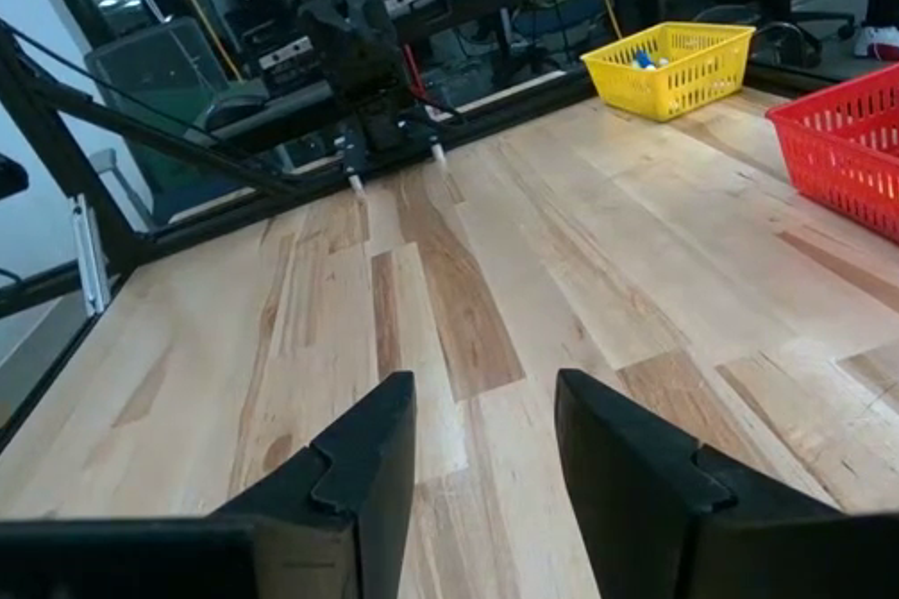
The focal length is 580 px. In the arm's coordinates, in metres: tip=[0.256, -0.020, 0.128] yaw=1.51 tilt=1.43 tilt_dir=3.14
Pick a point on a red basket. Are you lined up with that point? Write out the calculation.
Red basket: pixel (837, 117)
Spot straight below the gripper: below the picture
Gap right in the picture ≈ 0.234 m
Gap up in the picture ≈ 0.304 m
Picture right, in the arm's axes = (cos(yaw), sin(yaw)) = (cos(1.51), sin(1.51)) = (0.061, 0.998)
Picture up, in the arm's axes = (-sin(yaw), cos(yaw)) = (-0.998, 0.061)
Move = gap right · picture right + gap up · picture up = 0.234 · (0.061, 0.998) + 0.304 · (-0.998, 0.061) = (-0.289, 0.252) m
New position = tip + move = (0.256, -0.020) + (-0.289, 0.252) = (-0.033, 0.232) m
Length of the move = √((-0.289)² + 0.252²) = 0.383 m
Lined up (within 0.02 m)? 0.383 ≥ 0.02, so no
